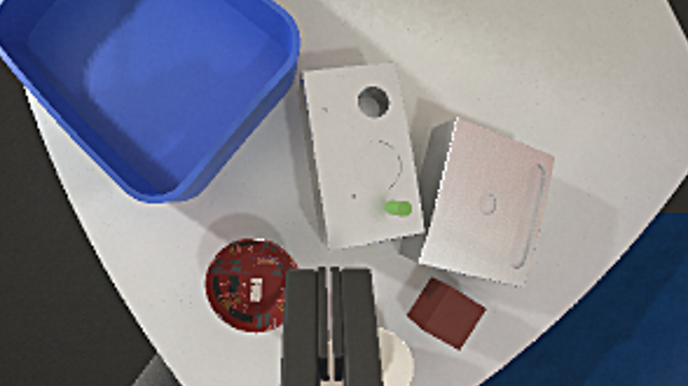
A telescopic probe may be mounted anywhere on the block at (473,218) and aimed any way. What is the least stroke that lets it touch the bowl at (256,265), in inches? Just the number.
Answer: 3.9
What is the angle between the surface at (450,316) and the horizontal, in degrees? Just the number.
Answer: 1
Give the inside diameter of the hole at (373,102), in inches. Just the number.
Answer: 1.1
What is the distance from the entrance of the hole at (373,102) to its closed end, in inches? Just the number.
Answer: 1.2
